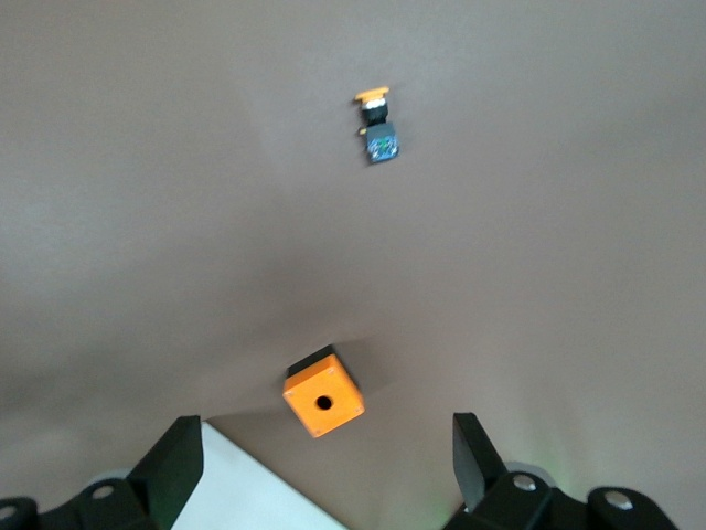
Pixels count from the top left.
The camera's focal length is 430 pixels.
If you stretched a string from the orange-capped button near 378,127 straight to the spot at pixel 461,191, how long would it be? Give it in meters. -> 0.135 m.
What's the distance from my viewpoint to the spot at pixel 116,256? Give it in meters. -> 0.522 m.
is the spot at pixel 680,456 more distant from the lens than the orange-capped button near 378,127
Return a boolean. -> True
From this vantage point, how far off is the spot at pixel 65,311? Give it in meters. -> 0.535 m.
